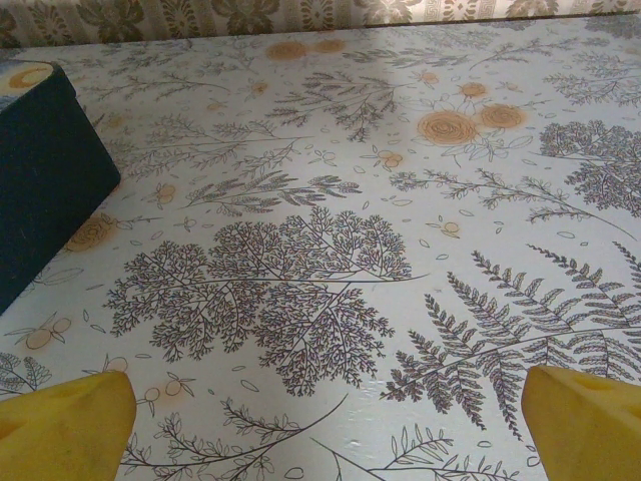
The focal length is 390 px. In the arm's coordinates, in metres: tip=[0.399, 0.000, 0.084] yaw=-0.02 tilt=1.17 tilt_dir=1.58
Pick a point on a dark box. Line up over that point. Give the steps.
Dark box: pixel (41, 176)
Going straight down, the gripper lands at: (340, 460)
Offset right in the picture ≈ -0.151 m
Offset up in the picture ≈ 0.126 m
Picture right, in the arm's axes = (cos(yaw), sin(yaw)) = (cos(-0.02), sin(-0.02)) = (1.000, -0.020)
Picture up, in the arm's axes = (-sin(yaw), cos(yaw)) = (0.020, 1.000)
Move = offset right · picture right + offset up · picture up = -0.151 · (1.000, -0.020) + 0.126 · (0.020, 1.000) = (-0.148, 0.129) m
Target = tip + move = (0.399, 0.000) + (-0.148, 0.129) = (0.251, 0.129) m
Distance to move = √((-0.148)² + 0.129²) = 0.196 m
Lined up before the move (within 0.02 m)? 0.196 ≥ 0.02, so no
